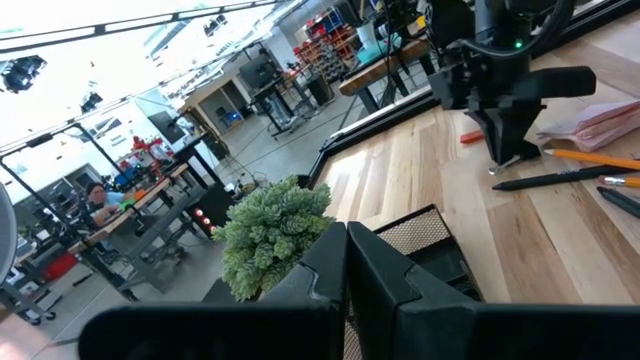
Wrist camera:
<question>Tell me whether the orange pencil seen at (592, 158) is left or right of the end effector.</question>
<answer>right</answer>
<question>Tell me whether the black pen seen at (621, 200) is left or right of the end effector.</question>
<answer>right</answer>
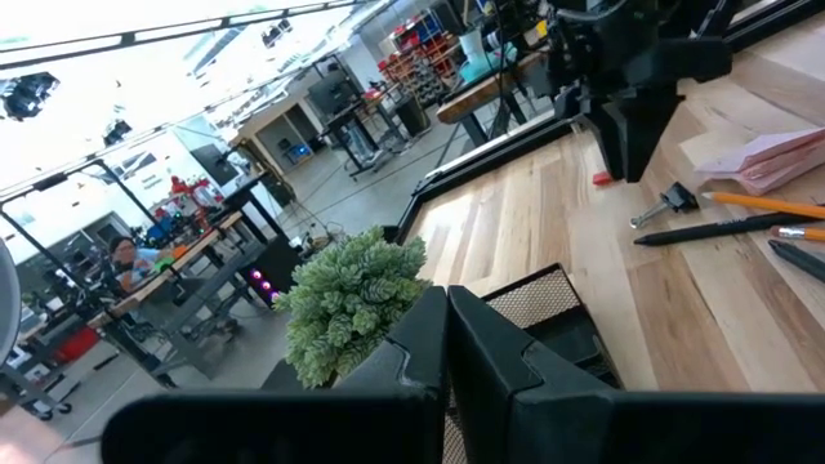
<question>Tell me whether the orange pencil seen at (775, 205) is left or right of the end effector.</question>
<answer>right</answer>
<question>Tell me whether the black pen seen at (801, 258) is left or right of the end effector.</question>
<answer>right</answer>
